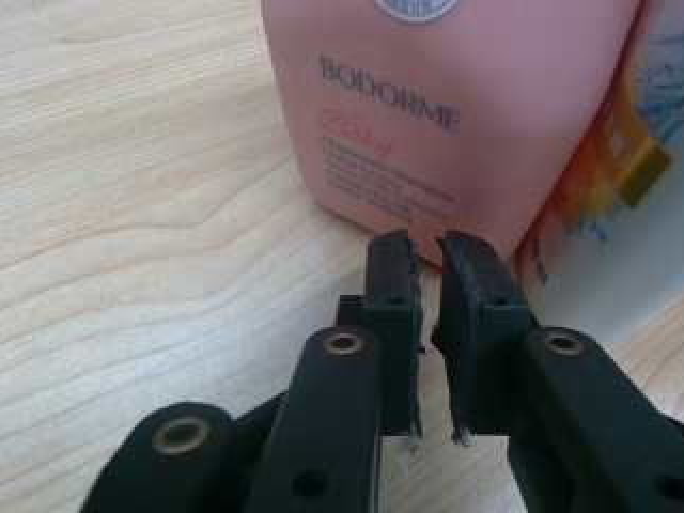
What is the depth value of the pink bottle at pixel [443, 105]? Roughly is fine.
That's 3 in.
If you measured straight from the pink bottle at pixel [443, 105] to the spot at pixel [122, 142] with a ruler, what would you get? Roughly is fine.
Around 5 in.
Is it the spot at pixel [492, 28] or the spot at pixel [120, 405] that's closer to the camera?
The spot at pixel [492, 28] is closer to the camera.
What distance separates the spot at pixel [20, 283] from the camera? Roughly is fine.
Roughly 6 in.
Give me the depth of the spot at pixel [368, 345]. Roughly is fine.
3 in.
How far from the camera would you say the spot at pixel [105, 449] is? Roughly is fine.
Its depth is about 5 in.
Of the spot at pixel [122, 142] and the spot at pixel [33, 426], which is a longer way from the camera?
That's the spot at pixel [122, 142].
